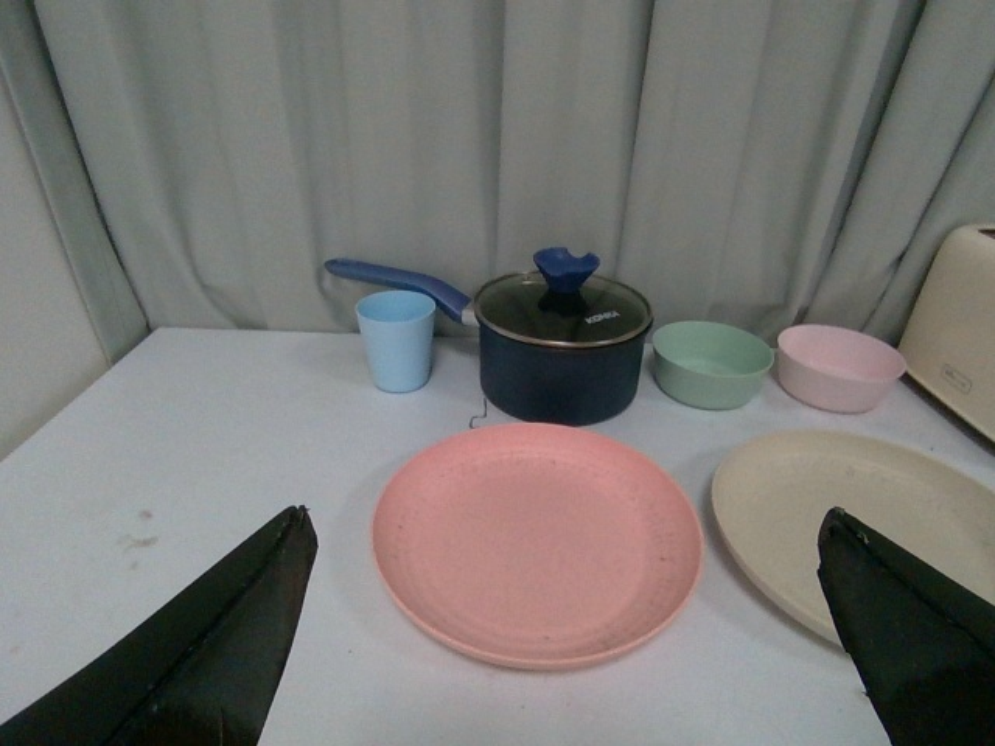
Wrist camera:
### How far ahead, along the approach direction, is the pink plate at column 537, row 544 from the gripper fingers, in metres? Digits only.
0.250

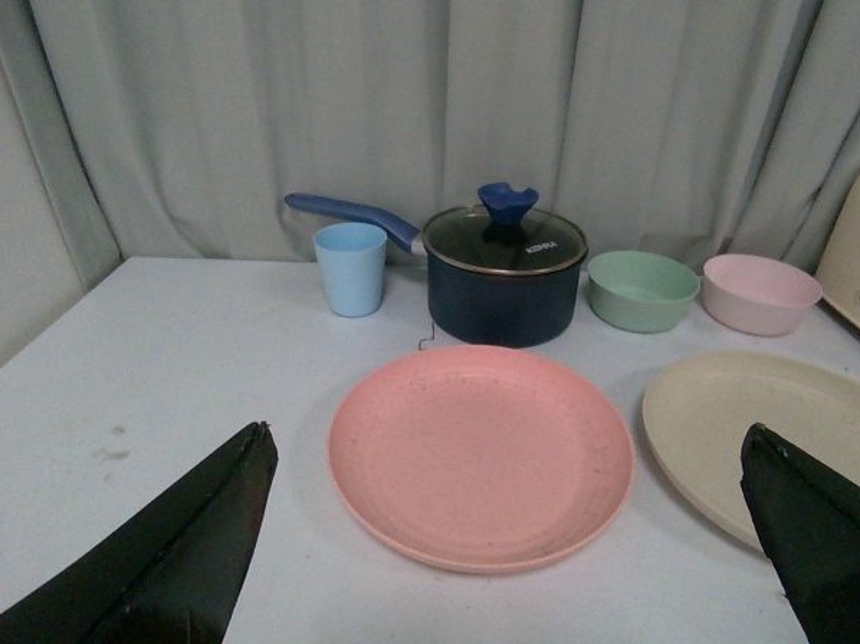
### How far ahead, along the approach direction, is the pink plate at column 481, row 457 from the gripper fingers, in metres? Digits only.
0.250

